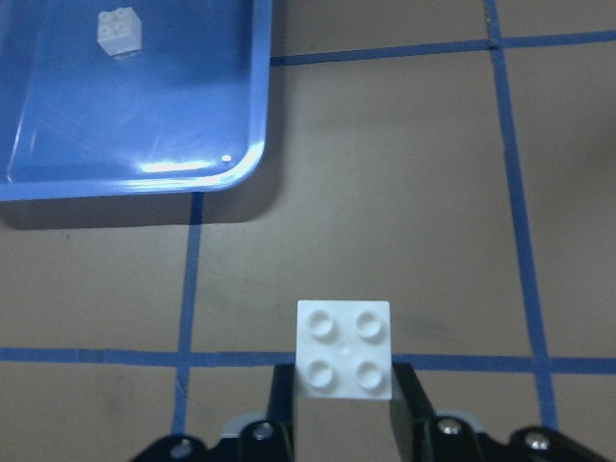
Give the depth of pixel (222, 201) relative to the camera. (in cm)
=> That's 34.9 cm.
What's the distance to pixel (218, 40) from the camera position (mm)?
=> Depth: 397 mm.
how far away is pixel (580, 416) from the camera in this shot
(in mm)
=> Its depth is about 268 mm.
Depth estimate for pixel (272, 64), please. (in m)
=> Somewhere near 0.380 m.
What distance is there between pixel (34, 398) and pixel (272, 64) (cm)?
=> About 32.1 cm apart.
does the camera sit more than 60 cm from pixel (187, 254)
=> no
